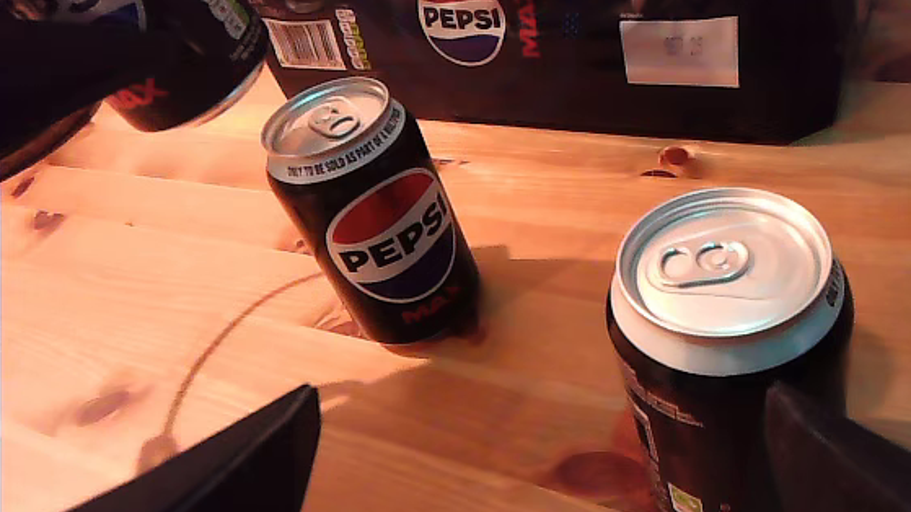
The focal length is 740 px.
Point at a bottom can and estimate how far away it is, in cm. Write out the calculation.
Pixel: (732, 297)
Edges: (621, 361), (843, 384)
Size in the image = sqrt((843 - 621)^2 + (384 - 361)^2) = 223 px
Physical size ≈ 5.7 cm
Distance = focal length * physical size / size in the image = 740 * 5.7 / 223 = 18.9 cm
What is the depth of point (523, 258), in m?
0.376
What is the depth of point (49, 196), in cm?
54.8
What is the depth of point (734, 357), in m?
0.175
